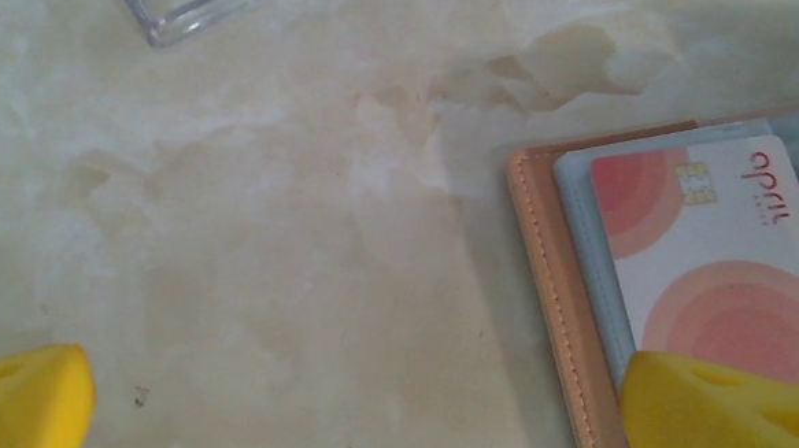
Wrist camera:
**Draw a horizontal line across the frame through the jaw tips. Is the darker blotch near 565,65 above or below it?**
Above.

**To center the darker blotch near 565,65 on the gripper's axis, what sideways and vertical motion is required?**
Right 0.065 m, then up 0.031 m.

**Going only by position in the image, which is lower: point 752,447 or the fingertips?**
Point 752,447.

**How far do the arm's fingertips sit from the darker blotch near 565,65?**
About 0.120 m.

